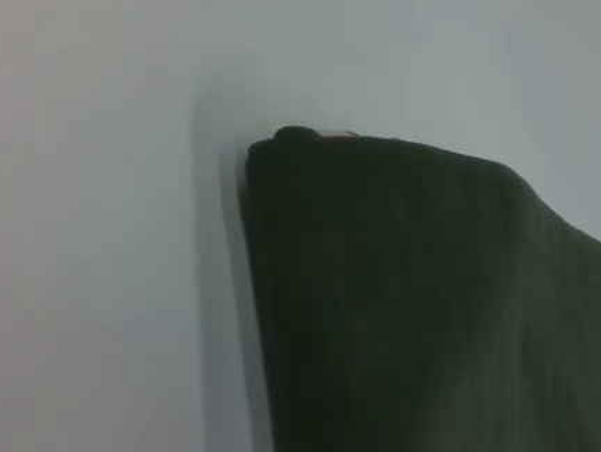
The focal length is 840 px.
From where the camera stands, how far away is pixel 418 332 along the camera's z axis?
0.655ft

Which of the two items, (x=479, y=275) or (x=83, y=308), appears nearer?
(x=83, y=308)

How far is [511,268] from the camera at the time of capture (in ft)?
0.75

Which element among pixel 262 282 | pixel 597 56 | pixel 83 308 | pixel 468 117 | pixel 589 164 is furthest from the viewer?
pixel 597 56

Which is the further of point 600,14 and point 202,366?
point 600,14

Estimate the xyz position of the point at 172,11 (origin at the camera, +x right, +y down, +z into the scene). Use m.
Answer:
(-0.035, -0.059, 0.234)

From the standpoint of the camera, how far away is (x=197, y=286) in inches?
7.82

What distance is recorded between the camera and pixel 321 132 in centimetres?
27.3

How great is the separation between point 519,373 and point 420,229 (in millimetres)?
47

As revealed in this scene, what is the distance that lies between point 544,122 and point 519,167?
0.07 meters

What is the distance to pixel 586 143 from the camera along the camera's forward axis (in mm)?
528

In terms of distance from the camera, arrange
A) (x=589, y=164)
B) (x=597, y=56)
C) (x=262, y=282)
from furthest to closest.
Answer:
(x=597, y=56), (x=589, y=164), (x=262, y=282)

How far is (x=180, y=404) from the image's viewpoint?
180mm

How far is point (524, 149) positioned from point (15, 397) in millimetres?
332

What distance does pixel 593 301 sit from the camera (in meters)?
0.27

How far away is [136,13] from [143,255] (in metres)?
0.07

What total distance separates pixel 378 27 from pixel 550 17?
280 mm

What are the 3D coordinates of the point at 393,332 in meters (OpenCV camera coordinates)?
(0.022, 0.025, 0.197)

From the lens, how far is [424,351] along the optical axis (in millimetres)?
198

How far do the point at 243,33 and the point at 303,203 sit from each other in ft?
0.24

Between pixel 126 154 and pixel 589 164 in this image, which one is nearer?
pixel 126 154

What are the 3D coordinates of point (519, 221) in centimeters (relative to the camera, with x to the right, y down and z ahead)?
(6.1, -0.1, 23.6)

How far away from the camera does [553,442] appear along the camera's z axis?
223 mm
